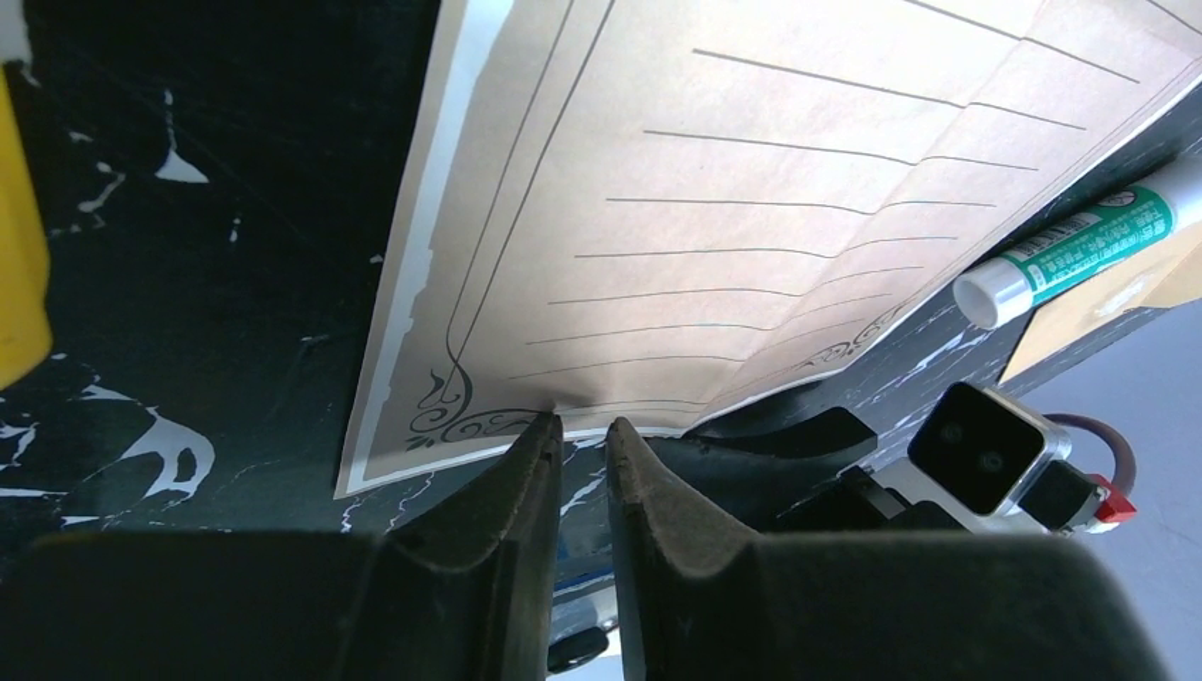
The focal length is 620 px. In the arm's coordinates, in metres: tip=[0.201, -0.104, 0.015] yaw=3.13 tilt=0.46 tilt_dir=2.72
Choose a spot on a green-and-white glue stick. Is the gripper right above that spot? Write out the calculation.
Green-and-white glue stick: pixel (1079, 248)
Going straight down, the gripper lands at: (576, 410)
Error right in the image ≈ 0.158 m
Error up in the image ≈ -0.004 m
Image right, in the arm's axes = (cos(yaw), sin(yaw)) = (cos(3.13), sin(3.13)) = (-1.000, 0.012)
Image up, in the arm's axes = (-sin(yaw), cos(yaw)) = (-0.012, -1.000)
Move = error right * image right + error up * image up = 0.158 * (-1.000, 0.012) + (-0.004) * (-0.012, -1.000) = (-0.158, 0.006) m
Target = tip + move = (0.201, -0.104) + (-0.158, 0.006) = (0.043, -0.098) m
Distance to move = sqrt((-0.158)^2 + 0.006^2) = 0.158 m
Lined up (within 0.02 m)? 0.158 >= 0.02, so no
